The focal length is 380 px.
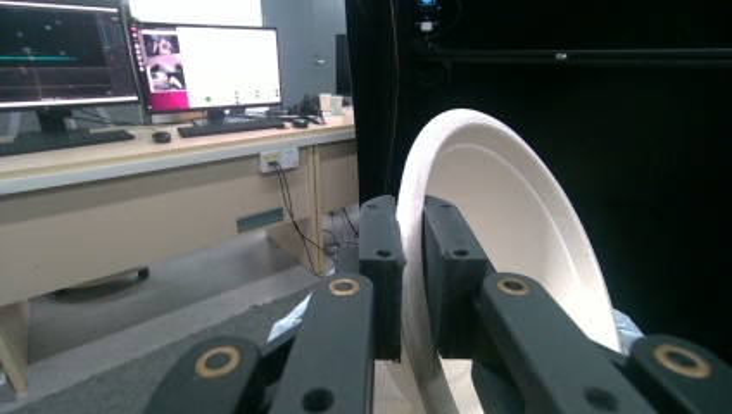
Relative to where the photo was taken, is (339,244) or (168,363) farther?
(339,244)

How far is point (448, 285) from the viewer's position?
79 mm

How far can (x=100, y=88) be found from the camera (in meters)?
1.44

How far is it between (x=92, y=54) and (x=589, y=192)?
5.836ft

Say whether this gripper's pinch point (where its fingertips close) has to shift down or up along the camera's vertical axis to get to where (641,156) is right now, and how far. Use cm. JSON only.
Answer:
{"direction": "up", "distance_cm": 13.9}

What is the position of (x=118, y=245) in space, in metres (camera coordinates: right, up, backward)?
(-0.866, -0.134, -1.297)

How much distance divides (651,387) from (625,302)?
49.83 inches

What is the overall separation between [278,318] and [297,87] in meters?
3.88

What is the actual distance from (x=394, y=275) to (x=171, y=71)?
177.5 cm

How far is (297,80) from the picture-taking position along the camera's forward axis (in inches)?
189.81

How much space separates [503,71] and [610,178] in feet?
1.49

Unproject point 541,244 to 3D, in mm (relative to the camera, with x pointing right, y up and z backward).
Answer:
(95, -20, -203)

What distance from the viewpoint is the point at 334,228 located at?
234.4 centimetres

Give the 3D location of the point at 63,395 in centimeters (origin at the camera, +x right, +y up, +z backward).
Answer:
(-99.8, -62.0, -122.3)

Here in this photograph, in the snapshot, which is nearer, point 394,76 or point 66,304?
point 394,76

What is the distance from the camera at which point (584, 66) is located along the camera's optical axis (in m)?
1.00

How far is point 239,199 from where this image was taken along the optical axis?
1521 mm

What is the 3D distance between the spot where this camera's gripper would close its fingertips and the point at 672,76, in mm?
1074

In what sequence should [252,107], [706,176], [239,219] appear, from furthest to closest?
1. [252,107]
2. [239,219]
3. [706,176]

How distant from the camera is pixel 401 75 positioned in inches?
54.55

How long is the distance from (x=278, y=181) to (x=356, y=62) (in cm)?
59.5

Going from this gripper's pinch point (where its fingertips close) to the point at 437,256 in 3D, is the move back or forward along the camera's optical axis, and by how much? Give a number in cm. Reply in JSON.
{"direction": "back", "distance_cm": 3.0}

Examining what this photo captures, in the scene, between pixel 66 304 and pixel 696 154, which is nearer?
pixel 696 154

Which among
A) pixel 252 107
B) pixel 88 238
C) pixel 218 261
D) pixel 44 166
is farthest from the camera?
pixel 218 261

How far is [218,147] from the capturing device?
140.3 centimetres

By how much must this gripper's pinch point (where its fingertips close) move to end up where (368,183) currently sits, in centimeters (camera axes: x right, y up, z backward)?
(-0.2, 10.6, -145.5)

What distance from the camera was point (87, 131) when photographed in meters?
1.46
